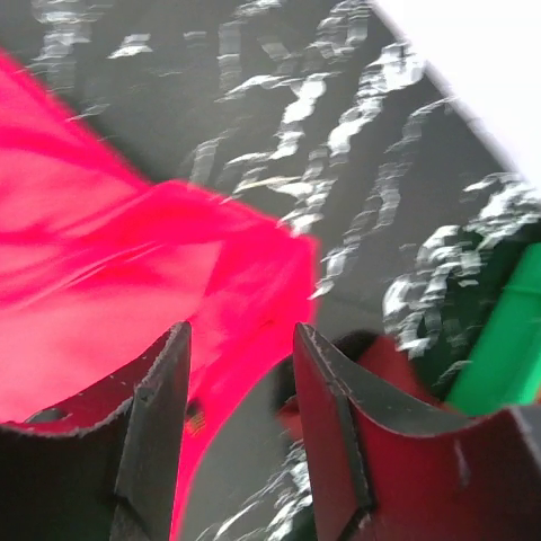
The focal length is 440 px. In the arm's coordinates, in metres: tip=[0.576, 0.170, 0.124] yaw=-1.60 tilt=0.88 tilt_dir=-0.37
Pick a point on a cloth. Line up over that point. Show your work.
Cloth: at (40, 265)
Spot straight below the gripper: (181, 303)
Error right in the picture ~ -0.069 m
Error up in the picture ~ 0.022 m
Picture right, in the arm's axes = (cos(yaw), sin(yaw)) = (cos(-1.60), sin(-1.60)) = (-0.029, -1.000)
Picture up, in the arm's axes = (-sin(yaw), cos(yaw)) = (1.000, -0.029)
Move = error right * picture right + error up * picture up = -0.069 * (-0.029, -1.000) + 0.022 * (1.000, -0.029) = (0.024, 0.068) m
Target = tip + move = (0.576, 0.170) + (0.024, 0.068) = (0.600, 0.238) m
Length of the move = sqrt(0.024**2 + 0.068**2) = 0.072 m
Lined up before moving (within 0.02 m)? 0.072 >= 0.02, so no
